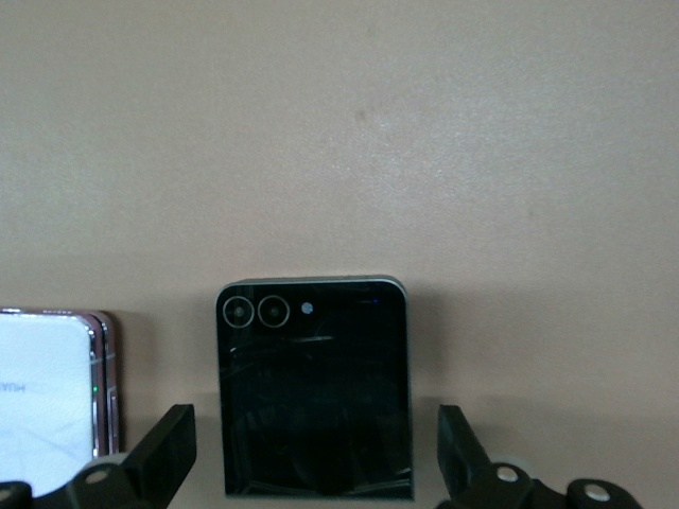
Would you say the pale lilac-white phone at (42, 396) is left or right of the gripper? Left
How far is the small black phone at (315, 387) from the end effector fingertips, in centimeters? 2.1 centimeters
